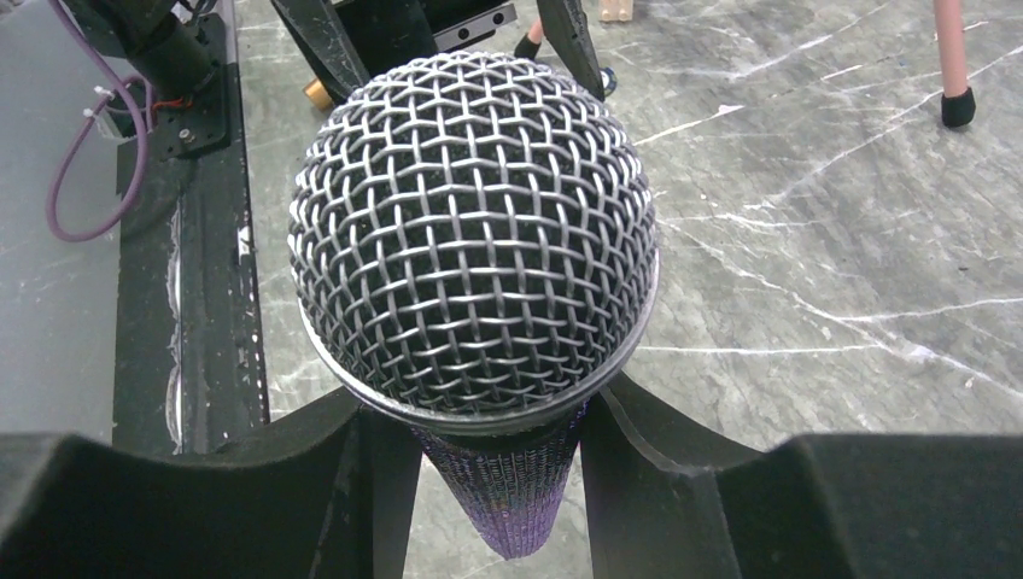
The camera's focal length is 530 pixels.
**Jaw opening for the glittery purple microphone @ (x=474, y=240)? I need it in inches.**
2.1 inches

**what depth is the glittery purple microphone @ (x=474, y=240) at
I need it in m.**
0.064 meters

